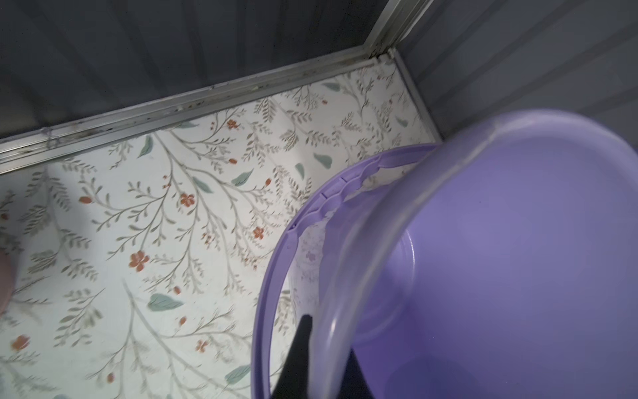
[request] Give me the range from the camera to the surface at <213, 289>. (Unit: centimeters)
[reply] The surface at <213, 289> sits about 25.7 cm away.
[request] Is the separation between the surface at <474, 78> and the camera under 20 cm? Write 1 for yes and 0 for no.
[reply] 0
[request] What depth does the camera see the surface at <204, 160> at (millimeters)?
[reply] Approximately 279 mm.
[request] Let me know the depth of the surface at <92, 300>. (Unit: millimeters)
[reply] The camera is 223 mm from the surface at <92, 300>.
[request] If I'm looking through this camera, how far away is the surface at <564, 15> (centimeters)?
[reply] 25.2 cm or so.
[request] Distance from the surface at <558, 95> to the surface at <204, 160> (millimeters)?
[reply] I'd say 451 mm.
